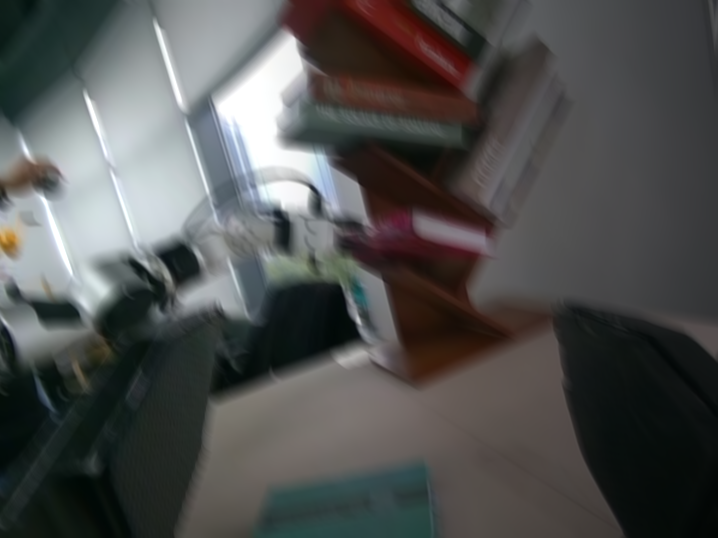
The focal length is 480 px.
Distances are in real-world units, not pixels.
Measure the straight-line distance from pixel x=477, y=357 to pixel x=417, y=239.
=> Roughly 22 cm.
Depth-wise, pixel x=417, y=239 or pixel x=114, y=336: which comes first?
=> Pixel x=114, y=336.
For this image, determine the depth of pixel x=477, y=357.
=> Roughly 70 cm.
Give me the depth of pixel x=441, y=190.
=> Roughly 68 cm.
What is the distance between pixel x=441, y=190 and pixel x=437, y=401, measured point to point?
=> Roughly 29 cm.
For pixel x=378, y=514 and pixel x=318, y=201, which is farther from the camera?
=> Pixel x=318, y=201.
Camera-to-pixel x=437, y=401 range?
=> Roughly 60 cm.
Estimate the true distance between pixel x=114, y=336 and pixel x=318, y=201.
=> Roughly 31 cm.
